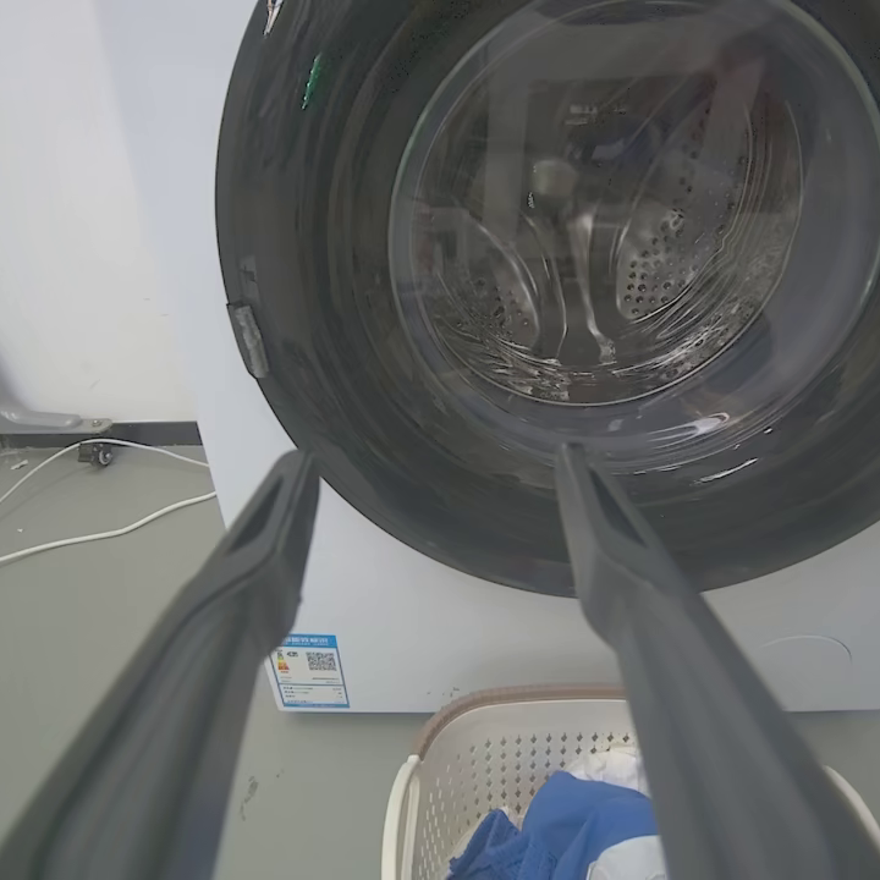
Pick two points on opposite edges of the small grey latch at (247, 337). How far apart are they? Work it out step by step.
Real span ≈ 4.6 cm
Edge pixels: (236, 304), (262, 376)
Apparent span = √((262 − 236)² + (376 − 304)²) = 77 px
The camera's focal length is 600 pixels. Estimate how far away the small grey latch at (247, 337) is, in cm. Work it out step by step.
Distance from the camera = focal length × real span ÷ apparent span = 600 × 4.6 ÷ 77 = 35.8 cm
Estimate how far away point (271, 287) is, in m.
0.350
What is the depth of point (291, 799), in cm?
55.4
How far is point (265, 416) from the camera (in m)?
0.428
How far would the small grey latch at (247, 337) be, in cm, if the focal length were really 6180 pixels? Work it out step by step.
Distance from the camera = focal length × real span ÷ apparent span = 6180 × 4.6 ÷ 77 = 369.2 cm
